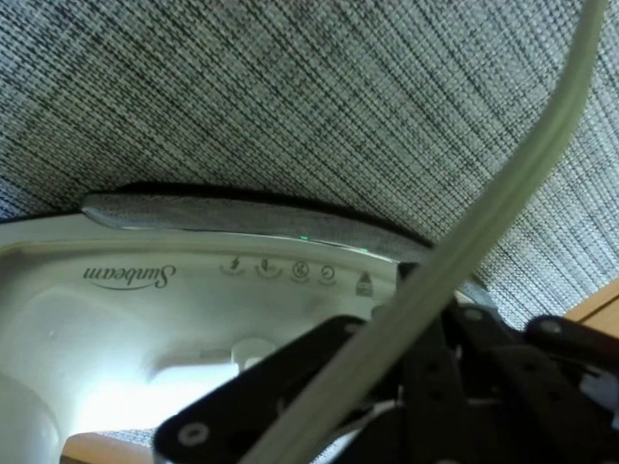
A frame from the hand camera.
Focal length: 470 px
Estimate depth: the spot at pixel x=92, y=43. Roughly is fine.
169 mm.
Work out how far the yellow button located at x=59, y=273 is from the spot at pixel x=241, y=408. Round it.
Not in the image.
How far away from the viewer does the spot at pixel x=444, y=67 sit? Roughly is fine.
190 mm.
